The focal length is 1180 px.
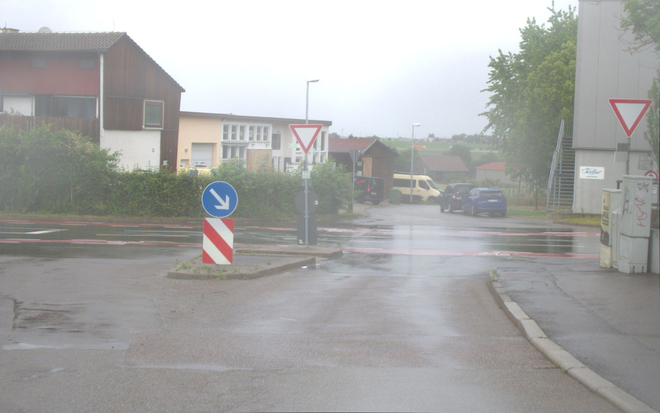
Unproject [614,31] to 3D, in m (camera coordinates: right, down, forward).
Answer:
(14.19, -8.42, 58.39)

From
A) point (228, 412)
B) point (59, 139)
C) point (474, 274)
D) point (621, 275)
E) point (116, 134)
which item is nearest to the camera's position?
point (228, 412)

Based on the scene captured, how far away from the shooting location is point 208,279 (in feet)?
62.8

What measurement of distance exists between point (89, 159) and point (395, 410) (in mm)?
41240

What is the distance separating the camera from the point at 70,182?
48011 mm

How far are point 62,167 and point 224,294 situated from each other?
111 feet

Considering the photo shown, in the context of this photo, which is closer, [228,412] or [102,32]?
[228,412]

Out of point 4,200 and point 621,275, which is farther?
point 4,200

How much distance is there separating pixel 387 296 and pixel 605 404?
25.3ft

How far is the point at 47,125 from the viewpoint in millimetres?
56133

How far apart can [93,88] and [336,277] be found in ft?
133

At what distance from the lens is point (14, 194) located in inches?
1904

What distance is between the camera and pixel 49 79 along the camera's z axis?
58.5m

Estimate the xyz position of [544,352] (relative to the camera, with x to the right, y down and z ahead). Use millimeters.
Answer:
(2047, 1409, 11140)

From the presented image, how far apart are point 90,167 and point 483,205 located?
73.4 ft

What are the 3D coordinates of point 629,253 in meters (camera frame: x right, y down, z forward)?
(5.15, 0.87, 20.11)

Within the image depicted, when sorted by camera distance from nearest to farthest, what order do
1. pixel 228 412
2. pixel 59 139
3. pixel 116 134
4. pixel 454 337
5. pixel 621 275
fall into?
pixel 228 412 → pixel 454 337 → pixel 621 275 → pixel 59 139 → pixel 116 134

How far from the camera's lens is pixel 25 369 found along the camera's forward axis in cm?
959

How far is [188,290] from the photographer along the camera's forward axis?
16.5m

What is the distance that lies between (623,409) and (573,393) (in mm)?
778

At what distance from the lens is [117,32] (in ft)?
188

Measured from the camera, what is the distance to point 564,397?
8.74 m

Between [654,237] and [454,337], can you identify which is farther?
[654,237]
